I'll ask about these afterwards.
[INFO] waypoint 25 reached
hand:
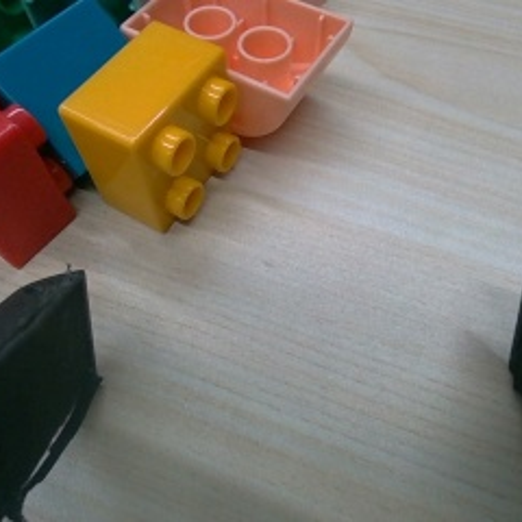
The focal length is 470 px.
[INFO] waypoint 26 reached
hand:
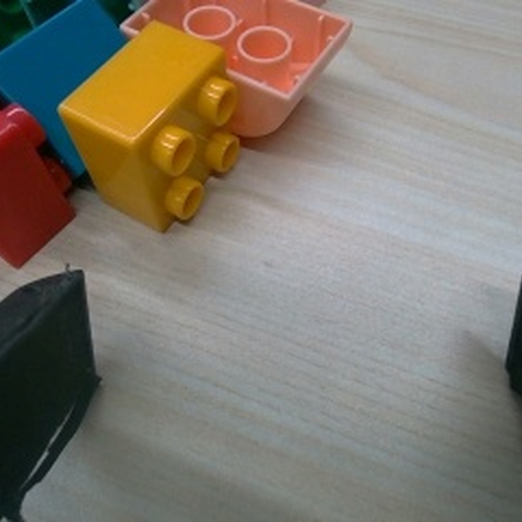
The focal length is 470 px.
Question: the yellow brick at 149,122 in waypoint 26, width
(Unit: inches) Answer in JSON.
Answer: {"value_in": 1.6}

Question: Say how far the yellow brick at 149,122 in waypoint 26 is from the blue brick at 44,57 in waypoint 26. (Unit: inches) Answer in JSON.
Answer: {"value_in": 1.4}

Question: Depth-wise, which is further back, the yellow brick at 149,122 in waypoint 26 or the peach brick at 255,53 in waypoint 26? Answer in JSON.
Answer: {"value": "peach brick"}

